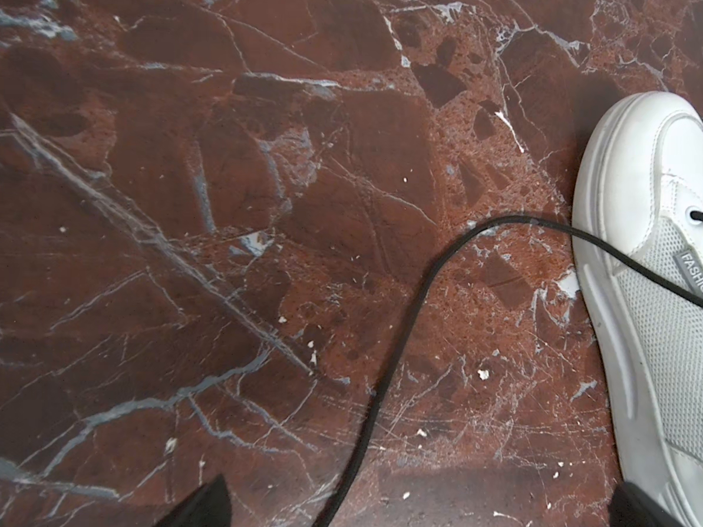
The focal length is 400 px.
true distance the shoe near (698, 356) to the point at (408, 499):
151 millimetres
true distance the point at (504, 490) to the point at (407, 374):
75 millimetres
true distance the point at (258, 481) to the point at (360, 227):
110 millimetres
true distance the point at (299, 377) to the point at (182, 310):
52 millimetres
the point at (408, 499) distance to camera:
174 millimetres
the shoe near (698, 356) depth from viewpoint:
163 millimetres
